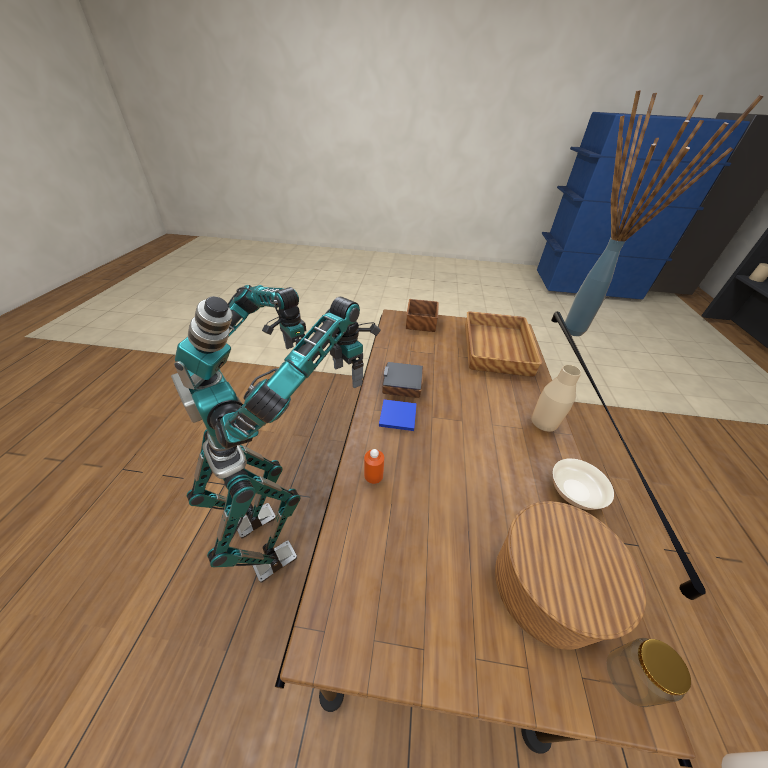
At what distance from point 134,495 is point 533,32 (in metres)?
5.66

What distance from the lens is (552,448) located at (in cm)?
135.3

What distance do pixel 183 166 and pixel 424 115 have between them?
3.54 metres

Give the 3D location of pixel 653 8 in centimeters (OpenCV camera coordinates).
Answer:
(271.8, -378.8, 333.5)

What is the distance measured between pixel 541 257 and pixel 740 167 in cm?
201.2

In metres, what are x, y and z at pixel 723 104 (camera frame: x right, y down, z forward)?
(3.806, -3.134, 3.707)

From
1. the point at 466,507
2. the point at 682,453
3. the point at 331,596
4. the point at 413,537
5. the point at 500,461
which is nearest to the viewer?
the point at 331,596

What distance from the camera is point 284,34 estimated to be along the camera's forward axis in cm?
381.8

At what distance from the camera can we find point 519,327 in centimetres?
201.8

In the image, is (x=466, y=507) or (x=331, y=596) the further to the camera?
(x=466, y=507)

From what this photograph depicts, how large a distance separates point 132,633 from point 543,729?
174.7 centimetres

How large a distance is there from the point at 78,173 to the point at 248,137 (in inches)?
83.26

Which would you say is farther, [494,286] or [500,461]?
[494,286]

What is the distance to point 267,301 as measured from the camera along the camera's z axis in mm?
1133

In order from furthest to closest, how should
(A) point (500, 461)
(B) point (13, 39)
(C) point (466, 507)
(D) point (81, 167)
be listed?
(D) point (81, 167) → (B) point (13, 39) → (A) point (500, 461) → (C) point (466, 507)

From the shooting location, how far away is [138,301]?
12.480ft

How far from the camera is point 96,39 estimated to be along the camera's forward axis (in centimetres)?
407.1

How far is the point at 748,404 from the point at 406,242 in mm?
4330

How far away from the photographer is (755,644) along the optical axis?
1.58 meters

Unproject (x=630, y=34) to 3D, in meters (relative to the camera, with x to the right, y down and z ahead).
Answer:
(2.584, -3.664, 3.466)

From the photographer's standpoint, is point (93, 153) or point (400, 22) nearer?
point (400, 22)

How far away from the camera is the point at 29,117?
3.53 metres

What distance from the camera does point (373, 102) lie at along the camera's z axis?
4.11m
